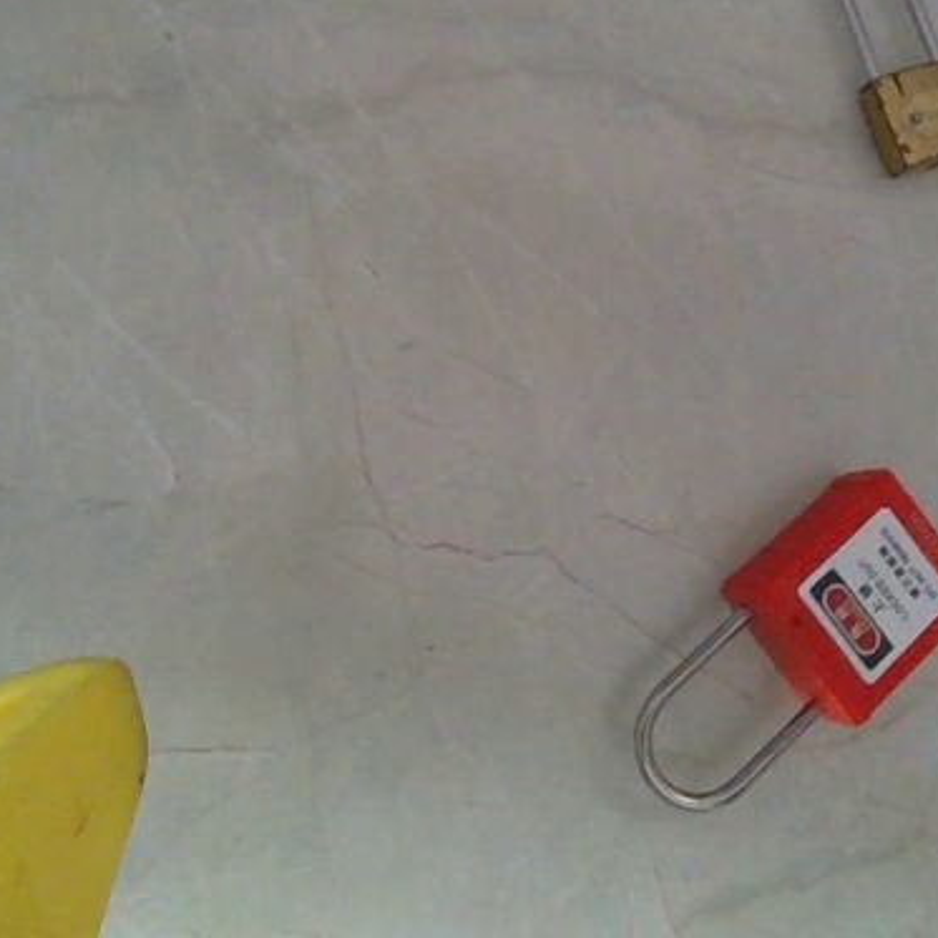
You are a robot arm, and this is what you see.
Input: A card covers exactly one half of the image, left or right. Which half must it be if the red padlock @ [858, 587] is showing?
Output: Left.
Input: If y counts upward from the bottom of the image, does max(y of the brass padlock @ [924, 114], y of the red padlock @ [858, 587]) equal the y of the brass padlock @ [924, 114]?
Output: Yes.
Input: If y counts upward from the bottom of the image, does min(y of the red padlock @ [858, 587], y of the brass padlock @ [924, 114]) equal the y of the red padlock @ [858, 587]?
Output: Yes.
